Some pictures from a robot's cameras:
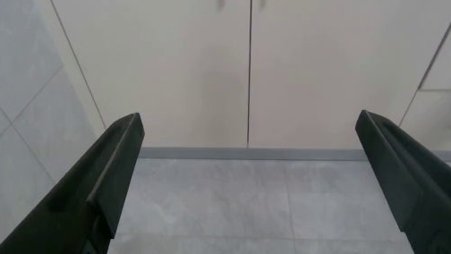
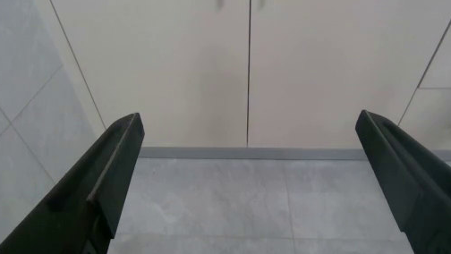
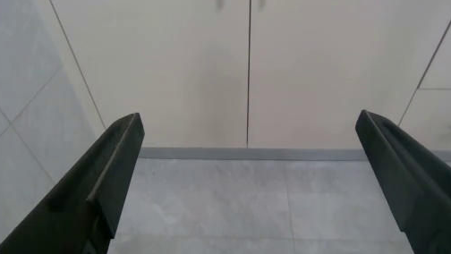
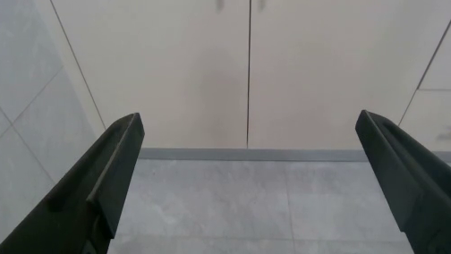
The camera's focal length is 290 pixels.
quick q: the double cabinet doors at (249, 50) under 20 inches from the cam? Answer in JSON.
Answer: {"estimate": false}
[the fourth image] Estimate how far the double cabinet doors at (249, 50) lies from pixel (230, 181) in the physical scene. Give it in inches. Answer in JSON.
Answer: {"estimate_in": 18.5}
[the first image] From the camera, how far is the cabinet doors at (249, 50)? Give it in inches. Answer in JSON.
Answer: {"estimate_in": 25.9}
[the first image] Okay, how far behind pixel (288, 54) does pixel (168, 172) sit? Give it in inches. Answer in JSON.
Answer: {"estimate_in": 13.5}
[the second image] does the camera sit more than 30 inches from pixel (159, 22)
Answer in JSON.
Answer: {"estimate": false}
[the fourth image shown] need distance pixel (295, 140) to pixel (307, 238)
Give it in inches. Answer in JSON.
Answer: {"estimate_in": 11.0}
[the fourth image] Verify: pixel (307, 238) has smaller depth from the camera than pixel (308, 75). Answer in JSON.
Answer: {"estimate": false}
